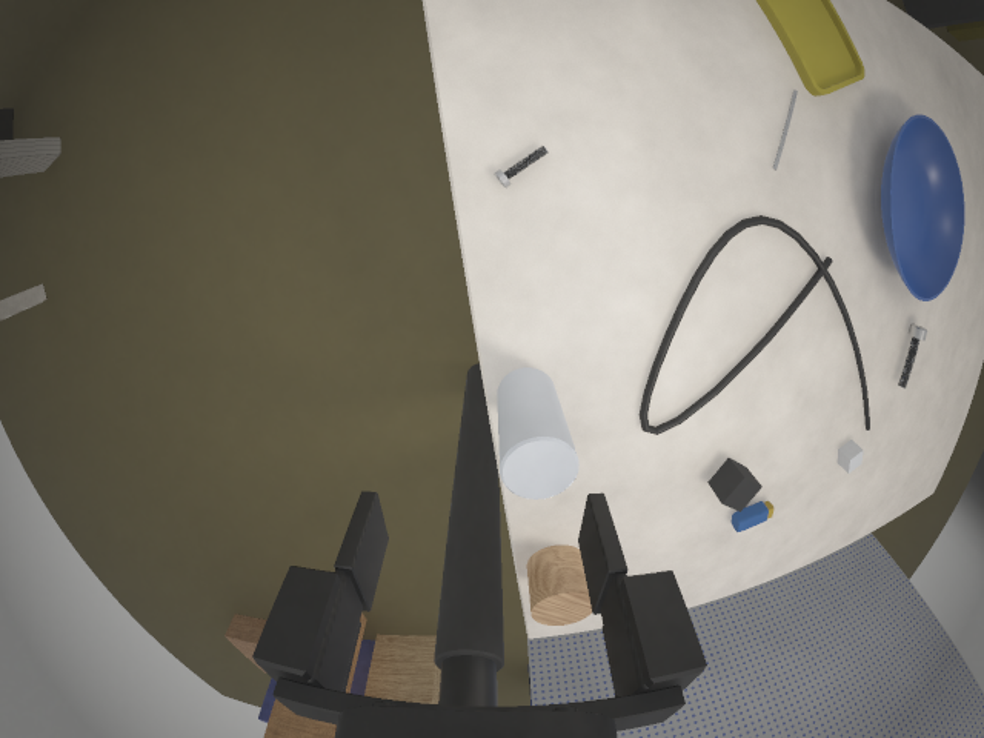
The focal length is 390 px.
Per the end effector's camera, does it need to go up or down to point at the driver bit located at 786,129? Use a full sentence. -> For the fingers to point right at the driver bit located at 786,129, the wrist-cam view says move up.
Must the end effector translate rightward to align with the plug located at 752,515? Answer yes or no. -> yes
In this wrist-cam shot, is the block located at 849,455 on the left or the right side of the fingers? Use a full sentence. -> The block located at 849,455 lies to the gripper's right.
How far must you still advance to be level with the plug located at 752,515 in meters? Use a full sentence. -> In the gripper's forward direction, the gap from the tips to the plug located at 752,515 measures 0.127 m.
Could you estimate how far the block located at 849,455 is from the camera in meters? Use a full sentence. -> The block located at 849,455 appears at a camera distance of 0.284 m.
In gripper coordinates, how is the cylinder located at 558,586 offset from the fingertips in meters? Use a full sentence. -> To bring the fingertips to the cylinder located at 558,586, the gripper must move 0.058 m right, 0.184 m down and 0.092 m forward.
